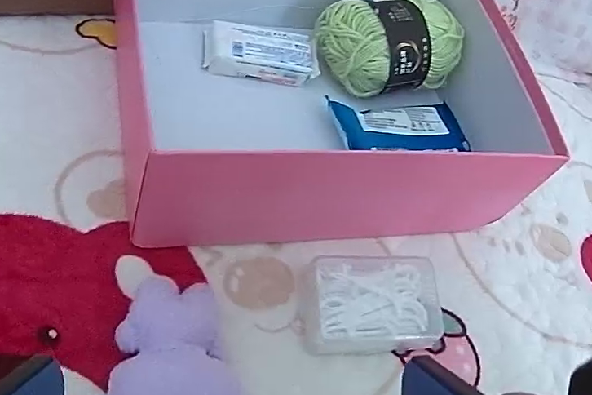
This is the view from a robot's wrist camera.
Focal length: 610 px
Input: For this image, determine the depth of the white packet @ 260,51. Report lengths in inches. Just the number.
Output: 17.9
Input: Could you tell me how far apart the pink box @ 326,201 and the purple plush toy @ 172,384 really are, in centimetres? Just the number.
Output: 14.0
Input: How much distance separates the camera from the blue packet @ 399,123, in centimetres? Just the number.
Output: 45.5
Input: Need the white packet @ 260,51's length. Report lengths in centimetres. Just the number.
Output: 8.9
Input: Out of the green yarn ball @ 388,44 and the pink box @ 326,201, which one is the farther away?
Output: green yarn ball
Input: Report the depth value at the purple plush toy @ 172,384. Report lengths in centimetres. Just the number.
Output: 31.3
